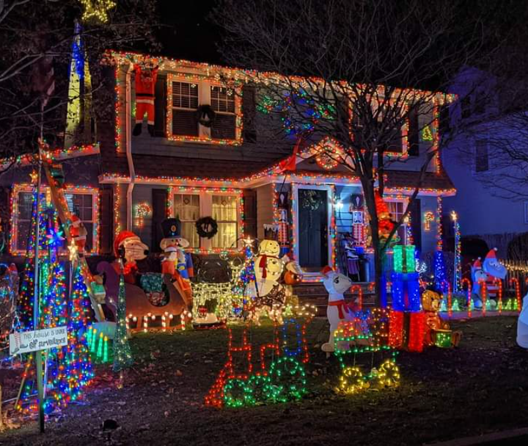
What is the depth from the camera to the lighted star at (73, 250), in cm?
793.0
